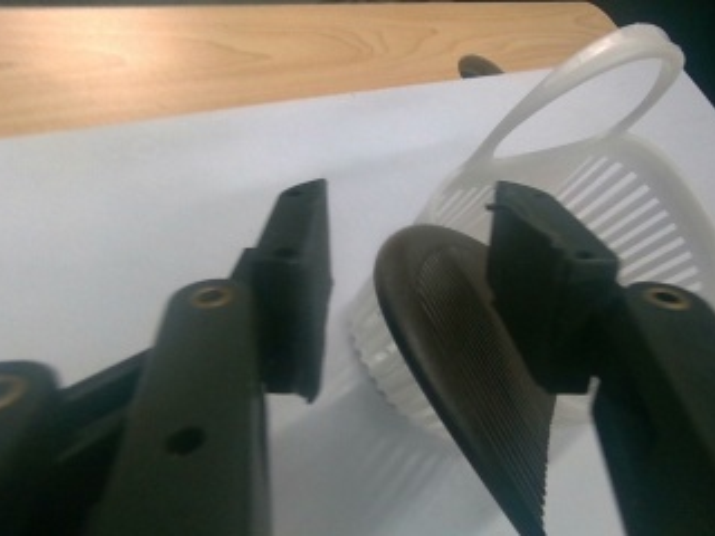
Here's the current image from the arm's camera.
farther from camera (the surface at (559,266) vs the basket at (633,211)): the basket at (633,211)
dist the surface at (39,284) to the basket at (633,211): 249 millimetres
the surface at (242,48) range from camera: 305 millimetres
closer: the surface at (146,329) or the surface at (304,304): the surface at (304,304)
